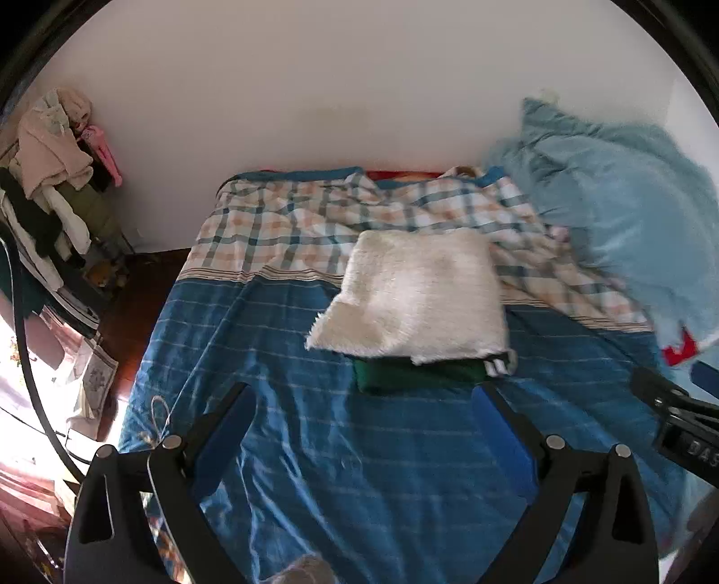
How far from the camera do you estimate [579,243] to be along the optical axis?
2.594 ft

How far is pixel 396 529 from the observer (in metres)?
0.351

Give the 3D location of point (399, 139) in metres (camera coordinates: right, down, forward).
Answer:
(0.199, -0.781, 1.159)

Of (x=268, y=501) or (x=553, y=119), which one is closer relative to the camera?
(x=268, y=501)

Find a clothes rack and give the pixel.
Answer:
(50, 180)

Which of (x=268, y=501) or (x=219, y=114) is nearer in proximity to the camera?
(x=268, y=501)

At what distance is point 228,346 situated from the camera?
0.559 meters

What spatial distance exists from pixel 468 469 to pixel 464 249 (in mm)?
494

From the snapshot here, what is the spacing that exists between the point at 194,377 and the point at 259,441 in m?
0.207

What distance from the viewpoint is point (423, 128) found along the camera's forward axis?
42.87 inches

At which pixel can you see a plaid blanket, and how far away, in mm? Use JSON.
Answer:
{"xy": [279, 234], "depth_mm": 755}

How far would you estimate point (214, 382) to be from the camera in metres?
0.511

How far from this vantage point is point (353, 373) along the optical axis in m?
0.533

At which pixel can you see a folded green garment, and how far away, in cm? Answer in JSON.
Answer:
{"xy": [418, 375], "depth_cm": 48.7}

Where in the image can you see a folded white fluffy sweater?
[414, 292]

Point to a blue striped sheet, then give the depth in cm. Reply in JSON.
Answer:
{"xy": [360, 472], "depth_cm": 41.8}

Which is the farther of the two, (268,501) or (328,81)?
(328,81)

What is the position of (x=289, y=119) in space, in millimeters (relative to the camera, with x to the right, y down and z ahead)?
(-330, -882, 1097)

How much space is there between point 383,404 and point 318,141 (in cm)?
124.1

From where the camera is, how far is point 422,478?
0.407 metres

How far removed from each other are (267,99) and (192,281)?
3.146 ft

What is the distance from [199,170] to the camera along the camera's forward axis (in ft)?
4.293
